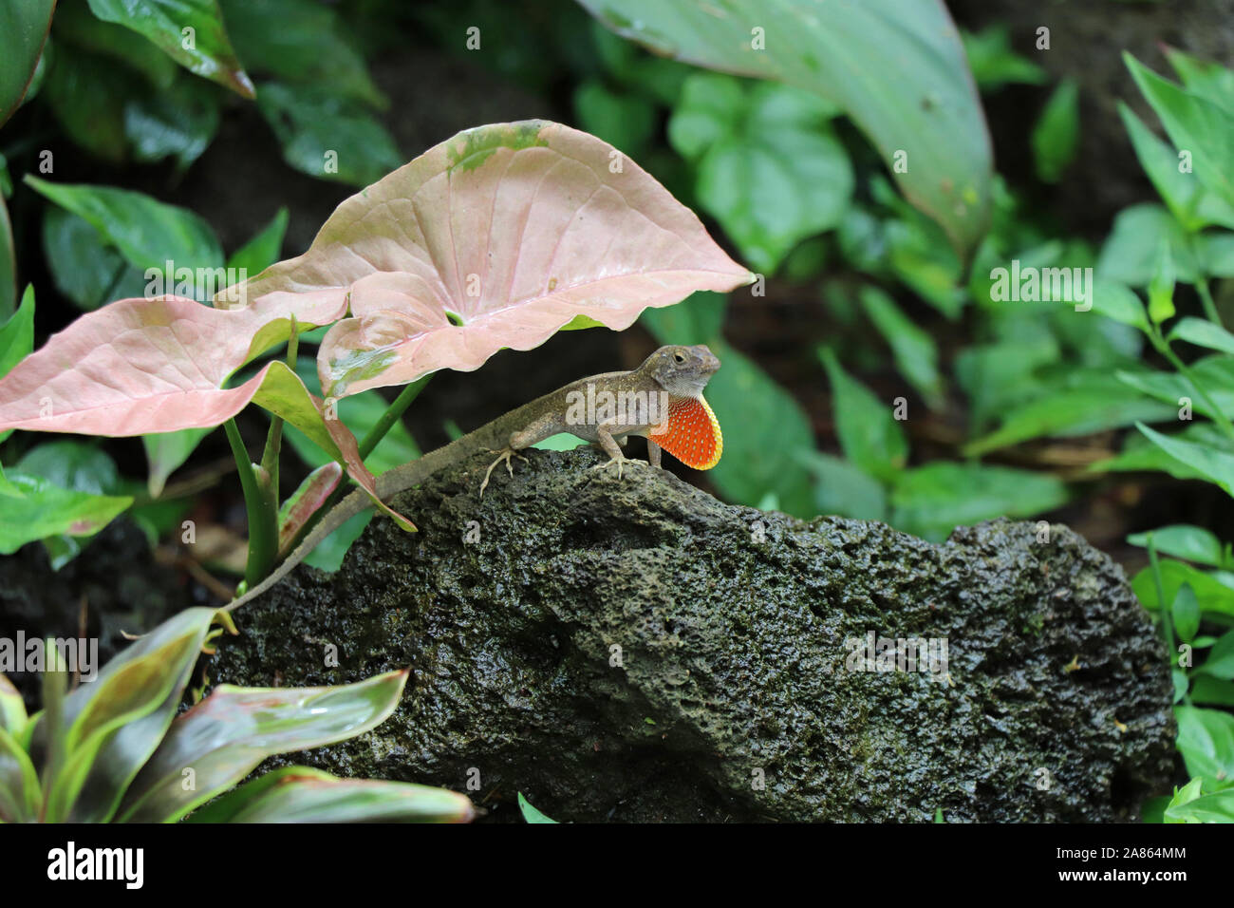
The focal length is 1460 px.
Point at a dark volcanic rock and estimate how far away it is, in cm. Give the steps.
Location: (722, 658)
Edges: (241, 614), (1167, 695)
Size in pixels = √((1167 − 241)² + (695 − 614)²) = 930 px
Real size ≈ 25.7 cm
Distance = focal length × real size ÷ size in pixels = 1460 × 25.7 ÷ 930 = 40.3 cm
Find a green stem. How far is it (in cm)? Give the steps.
Location: (255, 512)
Edges: (233, 419), (267, 574)
Size in pixels = √((267 − 233)² + (574 − 419)²) = 159 px
Real size ≈ 4.5 cm
Distance = focal length × real size ÷ size in pixels = 1460 × 4.5 ÷ 159 = 41.3 cm
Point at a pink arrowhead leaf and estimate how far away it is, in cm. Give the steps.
Location: (494, 255)
Edges: (216, 299), (694, 214)
Size in pixels = √((694 − 216)² + (299 − 214)²) = 485 px
Real size ≈ 13.4 cm
Distance = focal length × real size ÷ size in pixels = 1460 × 13.4 ÷ 485 = 40.3 cm
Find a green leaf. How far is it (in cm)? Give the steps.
Location: (252, 739)
Edges: (126, 793), (405, 674)
Size in pixels = √((405 − 126)² + (793 − 674)²) = 303 px
Real size ≈ 7.2 cm
Distance = focal length × real size ÷ size in pixels = 1460 × 7.2 ÷ 303 = 34.7 cm
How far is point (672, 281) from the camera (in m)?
0.382
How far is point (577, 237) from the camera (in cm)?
40.3
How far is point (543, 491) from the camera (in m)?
0.408
